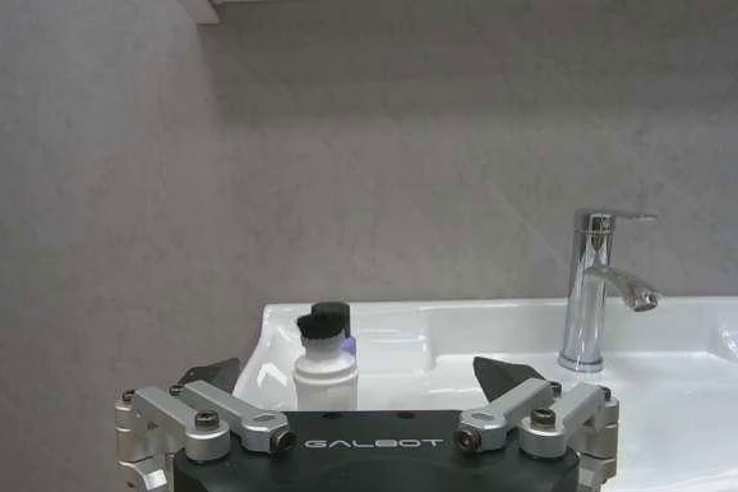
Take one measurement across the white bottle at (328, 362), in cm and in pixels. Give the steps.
True size: about 3.5 cm
Opposite edges: (296, 362), (355, 362)
Size in pixels = 355 - 296 = 59 px
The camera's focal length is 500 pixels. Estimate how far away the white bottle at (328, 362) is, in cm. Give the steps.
Depth = focal length * true size / size in pixels = 500 * 3.5 / 59 = 29.7 cm
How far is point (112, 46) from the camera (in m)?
0.645
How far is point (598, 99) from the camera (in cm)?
64.2
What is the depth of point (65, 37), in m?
0.645
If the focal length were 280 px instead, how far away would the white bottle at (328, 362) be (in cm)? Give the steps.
Depth = focal length * true size / size in pixels = 280 * 3.5 / 59 = 16.6 cm
